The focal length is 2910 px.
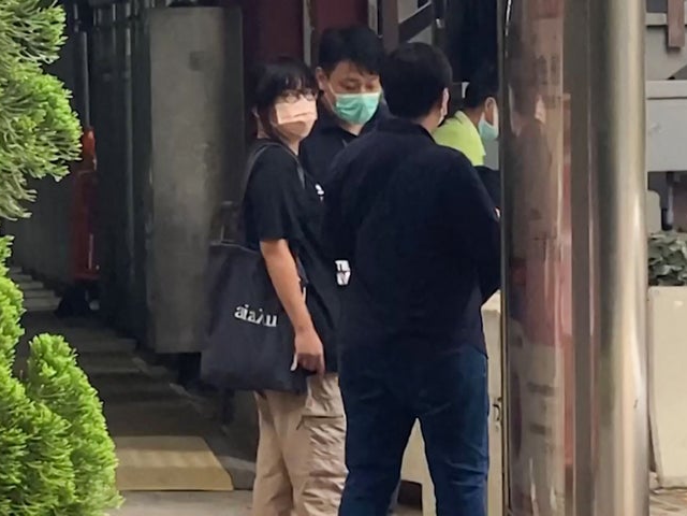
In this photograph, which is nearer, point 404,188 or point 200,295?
point 404,188

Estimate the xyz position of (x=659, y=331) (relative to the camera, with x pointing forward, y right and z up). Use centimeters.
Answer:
(1267, 138, -32)

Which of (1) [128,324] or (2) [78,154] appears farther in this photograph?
(1) [128,324]

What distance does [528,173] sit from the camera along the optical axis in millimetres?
6013

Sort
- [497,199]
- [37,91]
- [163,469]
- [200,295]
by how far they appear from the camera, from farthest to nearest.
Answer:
[200,295]
[163,469]
[497,199]
[37,91]

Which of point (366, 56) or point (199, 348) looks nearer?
point (366, 56)

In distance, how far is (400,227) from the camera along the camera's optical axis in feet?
25.2

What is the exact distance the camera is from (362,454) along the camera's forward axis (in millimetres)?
8093

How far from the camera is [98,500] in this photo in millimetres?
5153

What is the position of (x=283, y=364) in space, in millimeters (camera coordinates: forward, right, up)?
(8594, -176, -315)

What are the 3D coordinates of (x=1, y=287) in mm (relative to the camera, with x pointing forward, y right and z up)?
(4957, -581, -50)

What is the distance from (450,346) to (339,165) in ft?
2.29

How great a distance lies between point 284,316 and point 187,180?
780 cm

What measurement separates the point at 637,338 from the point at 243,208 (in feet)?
11.1

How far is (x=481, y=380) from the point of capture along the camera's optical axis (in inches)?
307

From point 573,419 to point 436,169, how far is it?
173 cm

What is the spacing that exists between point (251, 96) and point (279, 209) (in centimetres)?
758

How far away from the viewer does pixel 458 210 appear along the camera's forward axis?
24.6 ft

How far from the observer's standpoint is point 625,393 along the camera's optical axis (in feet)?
19.0

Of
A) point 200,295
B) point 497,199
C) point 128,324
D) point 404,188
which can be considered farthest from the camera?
point 128,324

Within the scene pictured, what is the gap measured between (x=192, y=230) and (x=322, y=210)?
27.4ft

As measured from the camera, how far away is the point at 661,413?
41.7 ft

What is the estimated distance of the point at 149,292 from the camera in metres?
17.5
